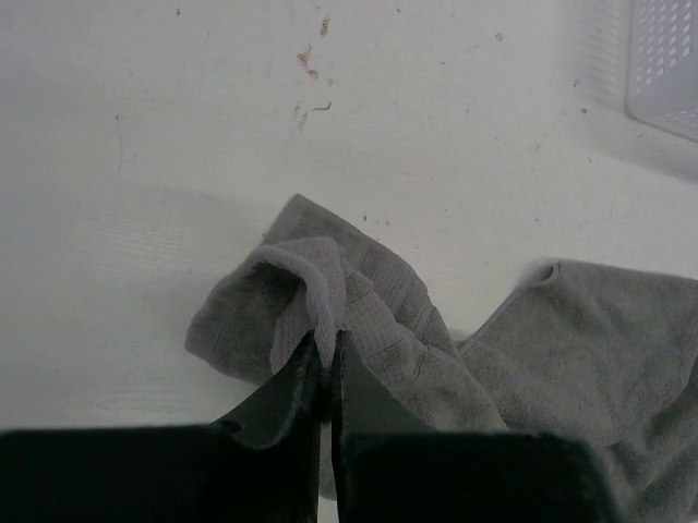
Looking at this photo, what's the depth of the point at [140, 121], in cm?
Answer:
It's roughly 28.6 cm from the lens.
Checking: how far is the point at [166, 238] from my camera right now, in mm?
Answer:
284 mm.
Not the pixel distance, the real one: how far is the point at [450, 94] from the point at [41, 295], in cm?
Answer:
My estimate is 33.6 cm.
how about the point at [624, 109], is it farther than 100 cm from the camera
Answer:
No.
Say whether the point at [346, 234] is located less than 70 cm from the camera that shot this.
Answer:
Yes.
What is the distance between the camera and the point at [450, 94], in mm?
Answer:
About 360 mm.
